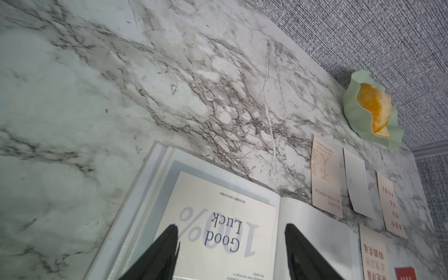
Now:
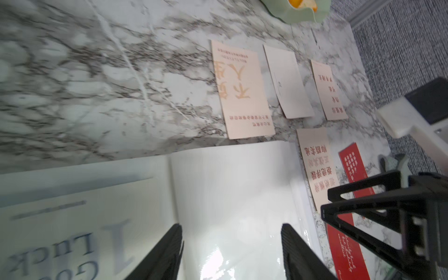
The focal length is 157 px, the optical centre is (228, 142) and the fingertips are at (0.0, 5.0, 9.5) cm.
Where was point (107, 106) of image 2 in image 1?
[258, 152]
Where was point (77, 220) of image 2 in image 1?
[238, 211]
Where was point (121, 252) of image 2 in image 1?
[250, 244]
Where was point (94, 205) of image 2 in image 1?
[247, 207]
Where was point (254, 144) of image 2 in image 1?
[328, 216]
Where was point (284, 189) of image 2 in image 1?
[346, 269]
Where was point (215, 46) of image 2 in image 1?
[315, 139]
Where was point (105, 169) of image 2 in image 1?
[253, 187]
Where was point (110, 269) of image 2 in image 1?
[243, 251]
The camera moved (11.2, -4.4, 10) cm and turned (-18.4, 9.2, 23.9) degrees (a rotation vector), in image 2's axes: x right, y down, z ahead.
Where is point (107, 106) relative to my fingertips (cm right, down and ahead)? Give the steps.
Same point in image 1: (258, 152)
Lens distortion: small
Corrected for the turn = (258, 152) rotated by (18.4, -9.2, -23.9) degrees = (224, 94)
Parallax in x = 224 - 107 = 117 px
Pixels from centre = 224 - 228 = -4 px
Depth = (focal length × move right - pixels from centre × move ahead) / parallax = (157 × 11.2 - (-4) × 10) / 117 = (1758.4 - (-40)) / 117 = 1798.4 / 117 = 15.4 cm
Right of the camera ≈ -12.0 cm
Down from the camera ≈ -3.3 cm
Offset = (right, down, depth) - fingertips = (-12.0, -3.3, 15.4) - (0.0, 5.0, 9.5) = (-12.0, -8.3, 5.9) cm
Between the fingers? no
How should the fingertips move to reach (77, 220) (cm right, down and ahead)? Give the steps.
Same point in image 1: (238, 211)
Lens distortion: small
Corrected for the turn = (238, 211) rotated by (18.4, -9.2, -23.9) degrees = (228, 154)
Parallax in x = 228 - 77 = 151 px
Pixels from centre = 228 - 228 = 0 px
Depth = (focal length × move right - pixels from centre × move ahead) / parallax = (157 × 11.2 - 0 × 10) / 151 = (1758.4 - 0) / 151 = 1758.4 / 151 = 11.6 cm
Right of the camera ≈ -11.2 cm
Down from the camera ≈ 5.5 cm
Offset = (right, down, depth) - fingertips = (-11.2, 5.5, 11.6) - (0.0, 5.0, 9.5) = (-11.2, 0.5, 2.1) cm
Between the fingers? no
